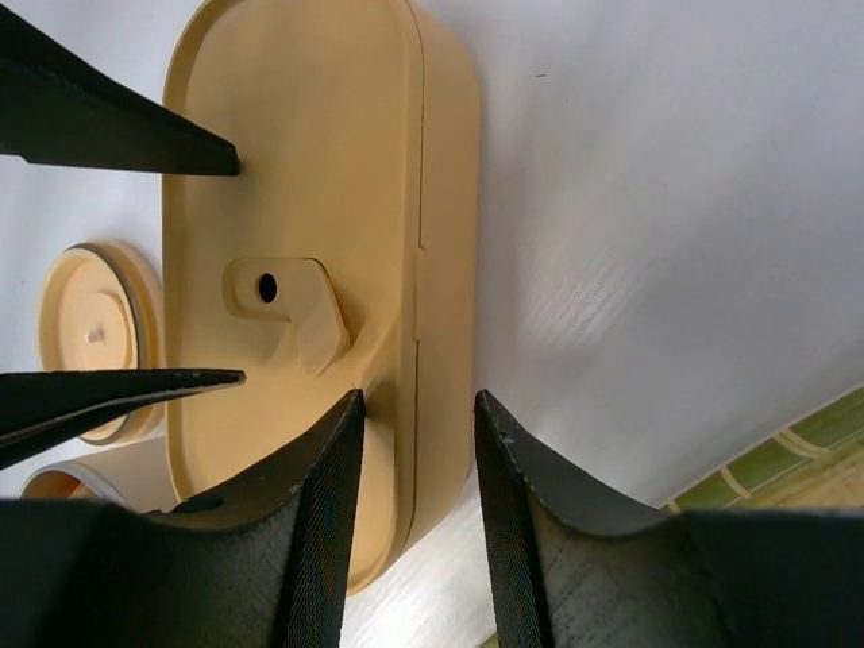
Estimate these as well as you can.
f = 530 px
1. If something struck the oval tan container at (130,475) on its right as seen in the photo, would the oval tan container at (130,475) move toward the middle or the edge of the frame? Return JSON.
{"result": "the edge"}
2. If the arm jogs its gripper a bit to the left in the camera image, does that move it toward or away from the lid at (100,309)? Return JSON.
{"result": "toward"}
